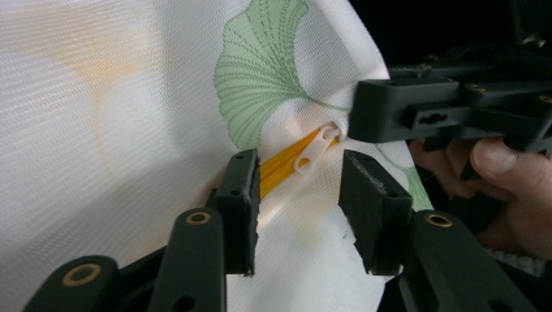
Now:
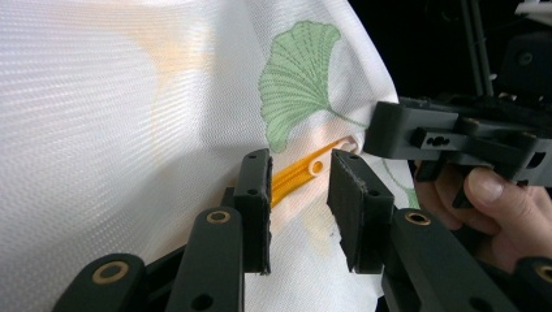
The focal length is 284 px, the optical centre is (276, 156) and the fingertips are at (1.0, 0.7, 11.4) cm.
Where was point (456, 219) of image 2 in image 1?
[468, 187]
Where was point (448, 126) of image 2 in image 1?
[447, 98]
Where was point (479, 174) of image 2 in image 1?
[486, 146]
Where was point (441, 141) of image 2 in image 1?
[438, 117]
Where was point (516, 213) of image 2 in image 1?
[531, 184]
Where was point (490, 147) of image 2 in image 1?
[497, 118]
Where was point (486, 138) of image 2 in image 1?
[493, 107]
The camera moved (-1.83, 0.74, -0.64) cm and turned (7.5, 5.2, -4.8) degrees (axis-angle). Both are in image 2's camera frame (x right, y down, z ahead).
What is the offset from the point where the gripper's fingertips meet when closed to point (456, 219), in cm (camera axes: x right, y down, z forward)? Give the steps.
Same point in image 1: (468, 187)
Lens distortion: small
Without the rotation = (468, 187) rotated by (-7.5, -5.2, 4.8) degrees = (432, 237)
Disparity in x = 432 - 456 = -24 px
Pixels from centre = 432 - 276 = 156 px
Depth = (focal length * move right - pixels from centre * move ahead) / disparity = (284 * (-1.83) - 156 * (-0.64)) / (-24) = (-519.72 - (-99.84)) / (-24) = -419.88 / (-24) = 17.5 cm
Right of the camera = (x - centre x) * depth / focal length = (456 - 276) * 17.5 / 284 = 11.1 cm
Down from the camera = (y - centre y) * depth / focal length = (219 - 156) * 17.5 / 284 = 3.9 cm
From the fingertips = (right, down, depth) - fingertips = (11.1, 3.9, 17.5) - (1.0, 0.7, 11.4) = (10.1, 3.2, 6.1) cm
Is that point where the fingertips would close? no
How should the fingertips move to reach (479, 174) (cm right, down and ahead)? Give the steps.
Same point in image 1: (486, 146)
Lens distortion: small
Without the rotation = (486, 146) rotated by (-7.5, -5.2, 4.8) degrees = (449, 198)
Disparity in x = 449 - 479 = -30 px
Pixels from centre = 449 - 276 = 173 px
Depth = (focal length * move right - pixels from centre * move ahead) / disparity = (284 * (-1.83) - 173 * (-0.64)) / (-30) = (-519.72 - (-110.72)) / (-30) = -409 / (-30) = 13.6 cm
Right of the camera ≈ 9.9 cm
Down from the camera ≈ 0.9 cm
From the fingertips = (right, down, depth) - fingertips = (9.9, 0.9, 13.6) - (1.0, 0.7, 11.4) = (8.9, 0.2, 2.2) cm
Is that point where the fingertips would close? no
